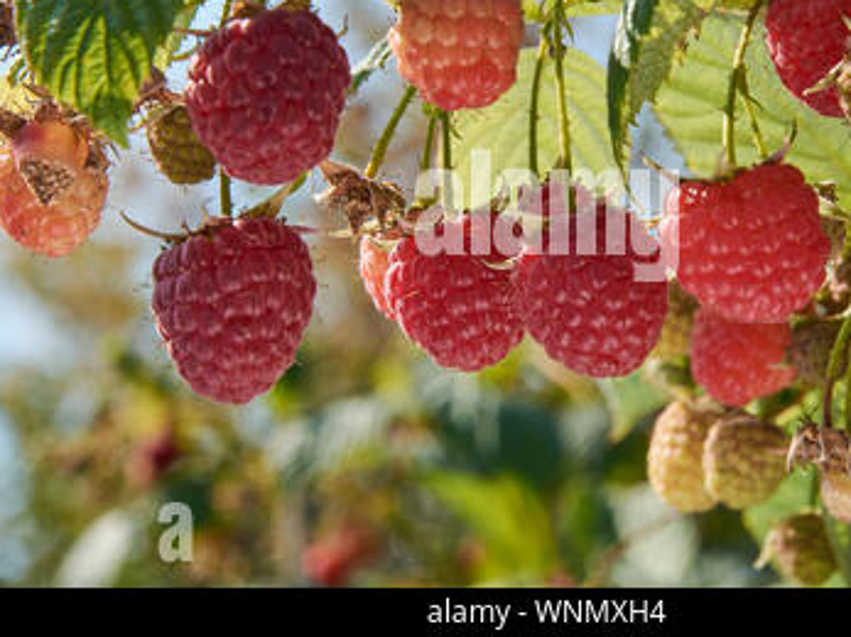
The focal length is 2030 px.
From the look of it, the plant stem seen at (739, 84) is 11 inches from the camera.
